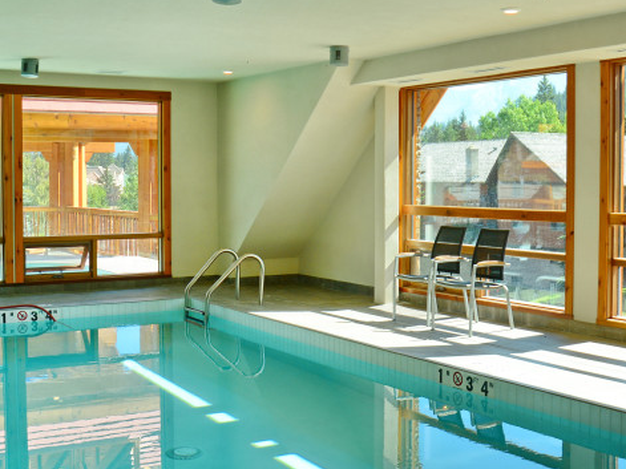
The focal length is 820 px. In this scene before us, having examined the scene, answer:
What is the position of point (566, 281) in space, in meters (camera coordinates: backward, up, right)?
(-7.29, -0.41, 2.24)

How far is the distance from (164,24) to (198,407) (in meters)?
2.95

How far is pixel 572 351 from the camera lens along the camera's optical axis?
644cm

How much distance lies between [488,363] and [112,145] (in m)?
6.27

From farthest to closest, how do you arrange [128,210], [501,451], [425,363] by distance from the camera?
1. [128,210]
2. [425,363]
3. [501,451]

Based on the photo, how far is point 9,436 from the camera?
524 cm

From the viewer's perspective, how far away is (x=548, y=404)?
5.27m

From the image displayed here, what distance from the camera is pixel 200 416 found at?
5665mm

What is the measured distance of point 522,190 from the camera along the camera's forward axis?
305 inches

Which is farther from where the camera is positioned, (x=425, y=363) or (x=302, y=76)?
(x=302, y=76)

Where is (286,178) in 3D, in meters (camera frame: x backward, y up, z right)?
(-9.53, 0.65, -0.31)

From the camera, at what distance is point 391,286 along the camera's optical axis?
8.96 metres

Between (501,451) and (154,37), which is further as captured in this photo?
(154,37)

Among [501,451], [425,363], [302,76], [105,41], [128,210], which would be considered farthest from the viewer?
[128,210]

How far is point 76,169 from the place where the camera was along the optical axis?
10.3 metres

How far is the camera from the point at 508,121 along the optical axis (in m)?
7.92

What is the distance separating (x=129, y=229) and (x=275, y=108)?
2672mm

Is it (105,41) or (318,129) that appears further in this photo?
(318,129)

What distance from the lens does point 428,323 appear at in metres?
7.55

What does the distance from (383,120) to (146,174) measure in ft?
11.8

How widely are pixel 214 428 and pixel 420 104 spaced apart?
480cm

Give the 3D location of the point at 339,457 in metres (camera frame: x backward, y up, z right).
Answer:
(-4.85, -1.31, 0.16)

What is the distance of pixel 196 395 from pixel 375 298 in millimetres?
3261
